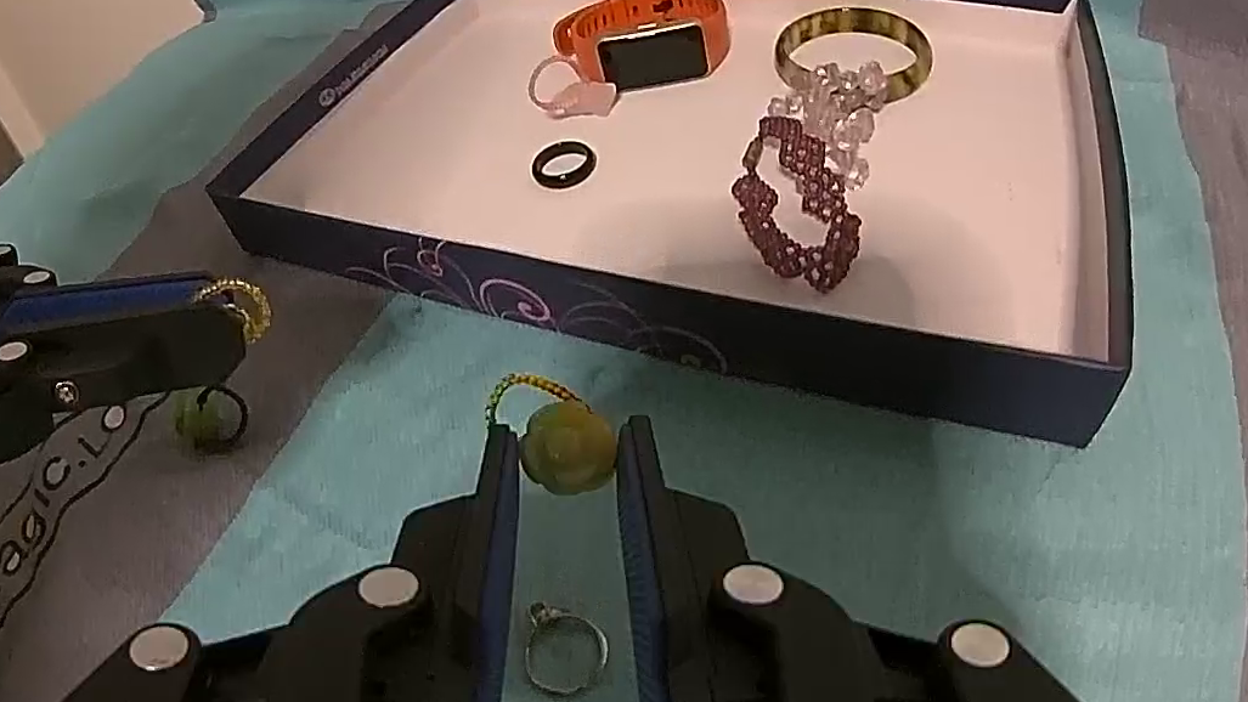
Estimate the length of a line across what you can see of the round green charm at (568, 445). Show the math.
True size ≈ 1.7 cm
Edges: (568, 401), (568, 494)
Apparent size = 494 − 401 = 93 px
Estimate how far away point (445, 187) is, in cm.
27.4
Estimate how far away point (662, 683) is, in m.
0.069
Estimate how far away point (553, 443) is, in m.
0.124
